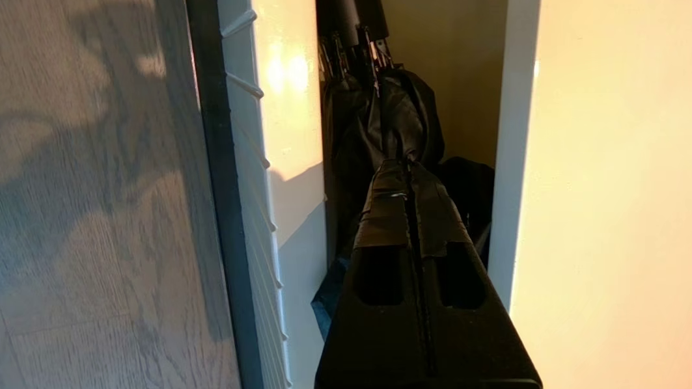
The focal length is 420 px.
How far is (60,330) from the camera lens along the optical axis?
537mm

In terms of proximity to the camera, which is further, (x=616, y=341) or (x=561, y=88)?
(x=616, y=341)

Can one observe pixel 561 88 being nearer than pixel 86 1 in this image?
Yes

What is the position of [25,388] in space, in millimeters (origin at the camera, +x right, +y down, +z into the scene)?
(-405, 246, 542)

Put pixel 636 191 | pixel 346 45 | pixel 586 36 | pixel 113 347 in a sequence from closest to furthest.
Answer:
pixel 586 36, pixel 636 191, pixel 346 45, pixel 113 347

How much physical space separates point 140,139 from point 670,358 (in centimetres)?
53.3

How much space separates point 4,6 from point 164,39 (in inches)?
5.66

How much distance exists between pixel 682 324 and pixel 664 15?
0.561 feet

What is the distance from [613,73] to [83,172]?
52.9 centimetres

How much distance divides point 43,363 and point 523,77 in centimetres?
64.7

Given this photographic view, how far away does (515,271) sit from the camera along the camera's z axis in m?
0.171

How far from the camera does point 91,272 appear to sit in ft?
1.735

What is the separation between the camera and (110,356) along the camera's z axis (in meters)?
0.568

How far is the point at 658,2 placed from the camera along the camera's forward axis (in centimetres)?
14.8

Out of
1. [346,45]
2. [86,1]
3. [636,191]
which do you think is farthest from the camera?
[86,1]

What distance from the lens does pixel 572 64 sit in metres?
0.145

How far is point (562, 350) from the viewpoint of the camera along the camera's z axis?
0.196m

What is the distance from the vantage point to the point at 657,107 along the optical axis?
16.4 centimetres

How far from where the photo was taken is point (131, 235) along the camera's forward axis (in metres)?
0.531

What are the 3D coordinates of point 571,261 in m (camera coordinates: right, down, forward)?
(0.098, 0.029, 0.178)

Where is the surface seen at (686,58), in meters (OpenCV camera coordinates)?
(0.136, -0.054, 0.161)

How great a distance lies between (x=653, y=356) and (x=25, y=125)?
593mm

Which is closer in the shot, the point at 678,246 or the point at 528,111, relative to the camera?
the point at 528,111
